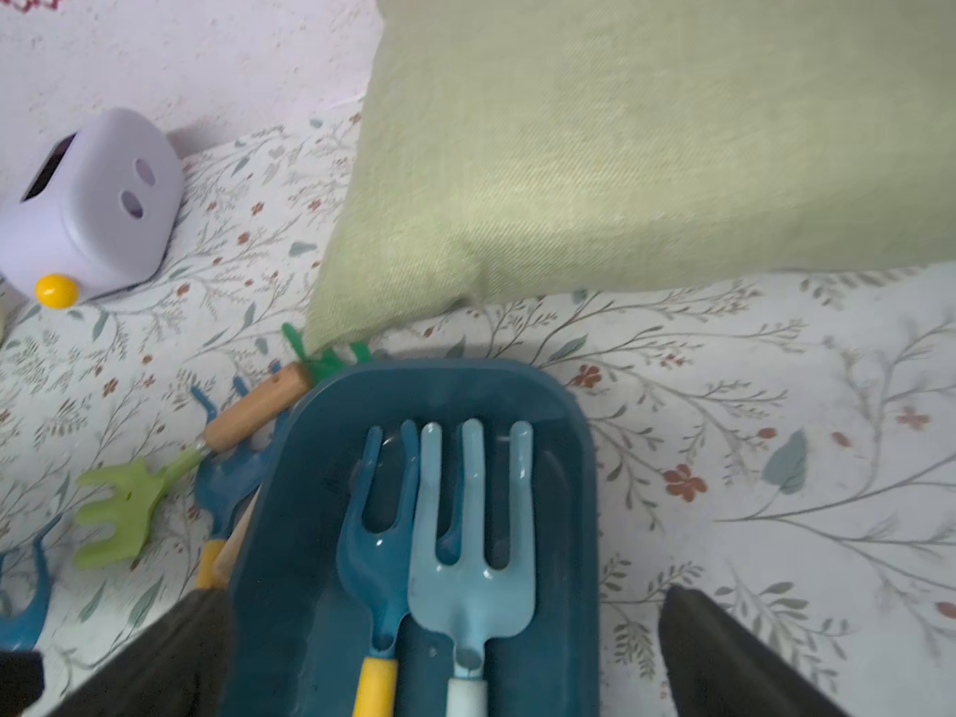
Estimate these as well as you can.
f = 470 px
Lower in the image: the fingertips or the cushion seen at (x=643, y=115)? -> The fingertips are lower in the image.
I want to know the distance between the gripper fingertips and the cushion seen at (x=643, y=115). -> Distance is 22.0 centimeters.
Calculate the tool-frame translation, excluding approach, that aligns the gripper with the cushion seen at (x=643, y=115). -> You'd move 9.1 centimeters right and 8.3 centimeters up.
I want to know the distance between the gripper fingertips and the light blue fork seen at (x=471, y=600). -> Distance is 14.4 centimeters.
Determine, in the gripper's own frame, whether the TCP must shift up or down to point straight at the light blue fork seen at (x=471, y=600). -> You'd move down.
